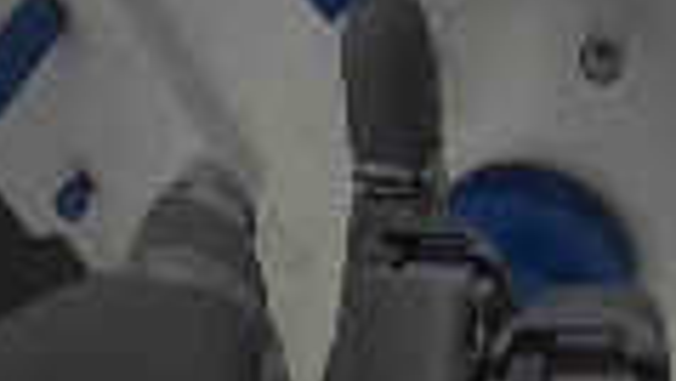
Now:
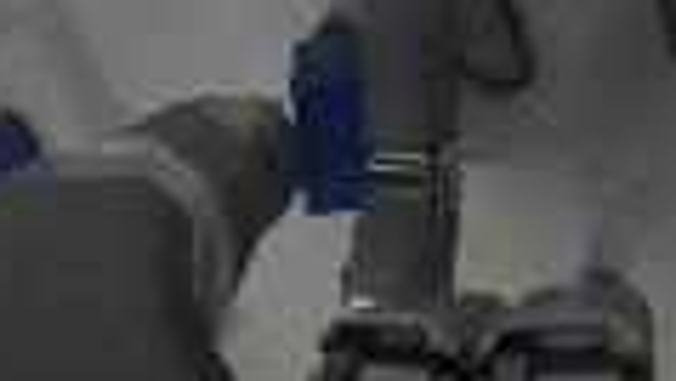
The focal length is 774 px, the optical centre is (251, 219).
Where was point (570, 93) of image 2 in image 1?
out of view
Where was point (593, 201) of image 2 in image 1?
out of view
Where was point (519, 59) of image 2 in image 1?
out of view
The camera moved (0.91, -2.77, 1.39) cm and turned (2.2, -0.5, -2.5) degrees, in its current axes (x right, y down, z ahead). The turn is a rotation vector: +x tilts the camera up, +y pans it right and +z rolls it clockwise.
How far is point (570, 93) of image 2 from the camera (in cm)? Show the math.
Match in image 1: out of view, so can't triangulate
Depth ≈ 12.6 cm
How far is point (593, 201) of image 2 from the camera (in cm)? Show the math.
Match in image 1: out of view, so can't triangulate
Depth ≈ 14.4 cm
